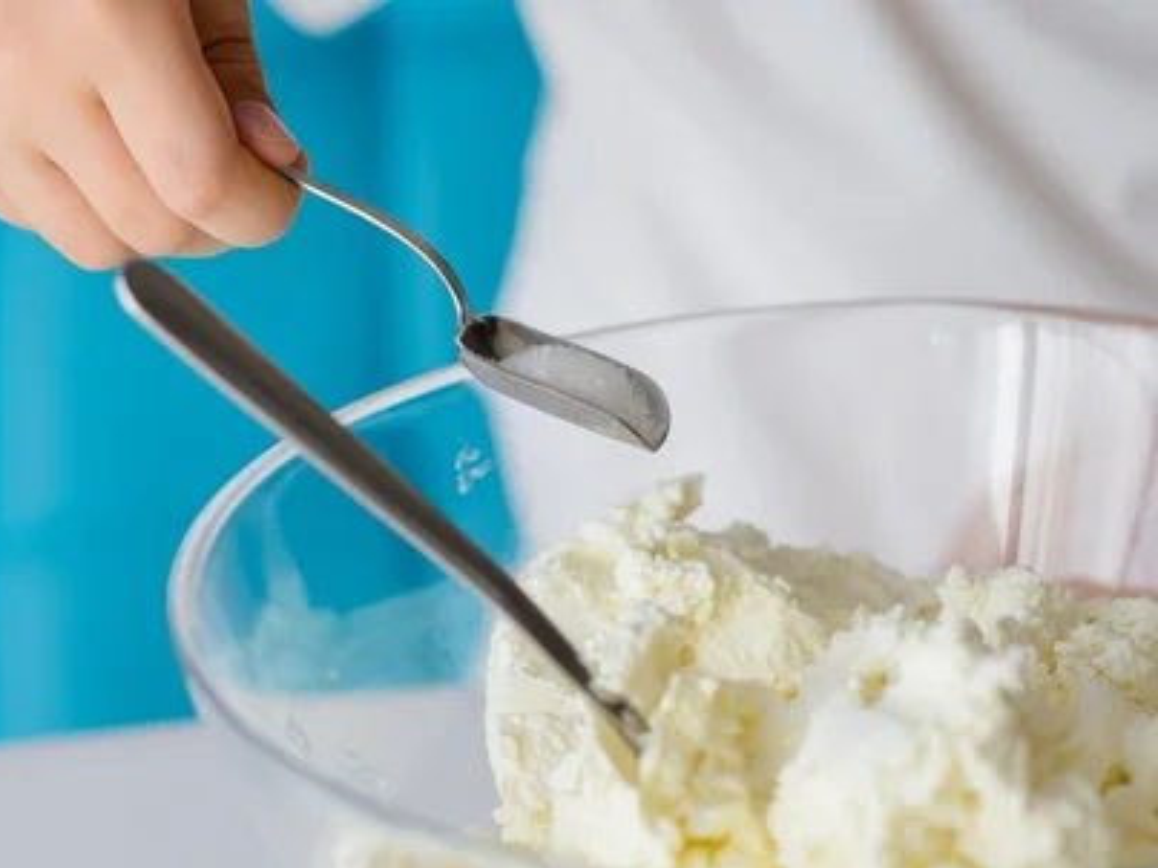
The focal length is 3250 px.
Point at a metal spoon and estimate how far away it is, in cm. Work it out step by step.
Position in the image: (351, 467)
Opposite edges: (127, 265), (645, 725)
Apparent size = √((645 − 127)² + (725 − 265)²) = 693 px
Physical size ≈ 13.5 cm
Distance from the camera = focal length × physical size / apparent size = 3250 × 13.5 / 693 = 63.3 cm
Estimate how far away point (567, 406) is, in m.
0.75
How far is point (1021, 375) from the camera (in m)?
0.75
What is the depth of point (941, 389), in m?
0.77
